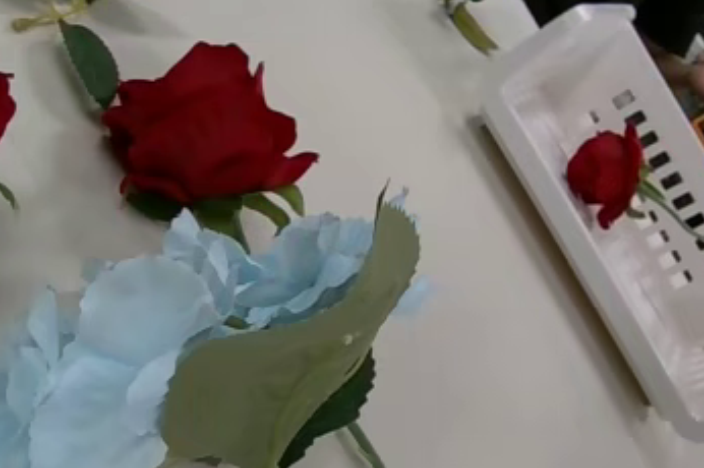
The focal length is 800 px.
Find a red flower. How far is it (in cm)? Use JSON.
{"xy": [208, 125], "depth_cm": 31.8}
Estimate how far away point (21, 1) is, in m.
0.350
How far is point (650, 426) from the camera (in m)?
0.693
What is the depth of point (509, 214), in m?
0.666
